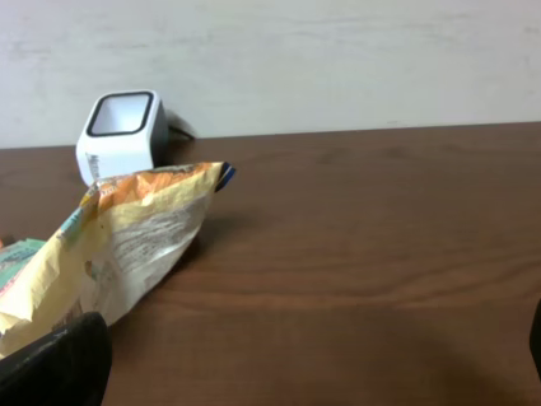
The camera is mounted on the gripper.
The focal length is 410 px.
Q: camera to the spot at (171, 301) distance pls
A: The depth is 35.2 cm.
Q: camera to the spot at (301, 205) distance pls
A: The depth is 44.9 cm.
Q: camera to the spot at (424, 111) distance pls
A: The depth is 56.9 cm.
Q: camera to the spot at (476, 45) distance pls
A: The depth is 51.2 cm.
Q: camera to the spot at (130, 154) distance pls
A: The depth is 48.9 cm.
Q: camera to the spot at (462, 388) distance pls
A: The depth is 25.1 cm.
